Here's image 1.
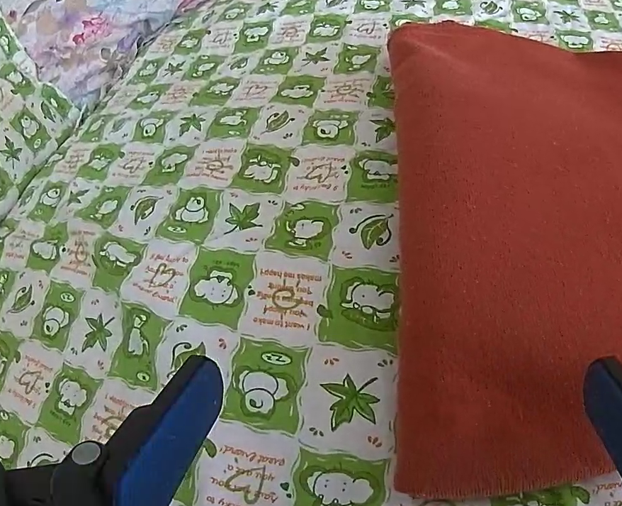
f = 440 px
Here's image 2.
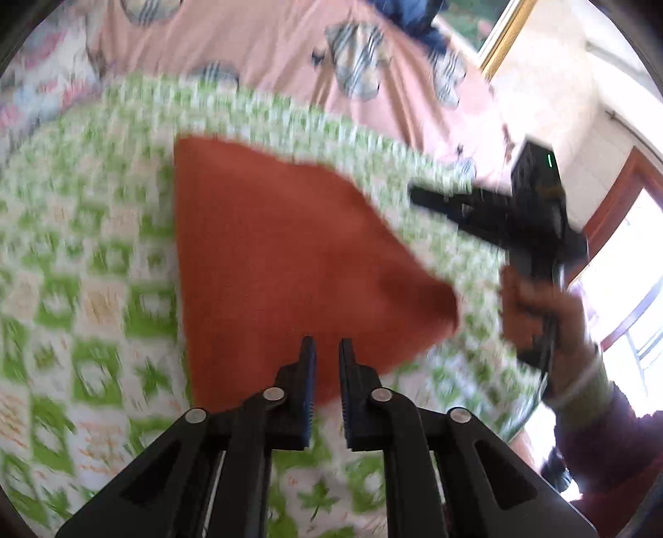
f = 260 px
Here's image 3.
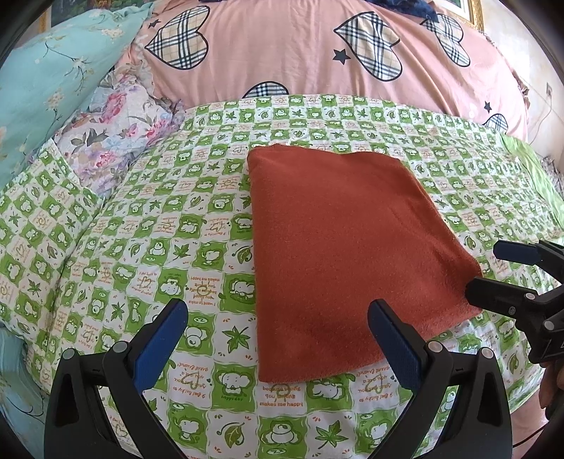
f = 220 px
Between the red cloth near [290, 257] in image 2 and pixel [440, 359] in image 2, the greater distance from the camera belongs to pixel [440, 359] in image 2.
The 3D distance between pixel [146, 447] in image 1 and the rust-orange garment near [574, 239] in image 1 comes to 181 millimeters.
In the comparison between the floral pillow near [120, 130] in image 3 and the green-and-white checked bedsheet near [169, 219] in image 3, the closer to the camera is the green-and-white checked bedsheet.
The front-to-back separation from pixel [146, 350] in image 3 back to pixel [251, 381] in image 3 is 93 millimeters.
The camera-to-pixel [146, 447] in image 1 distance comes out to 78 millimeters.
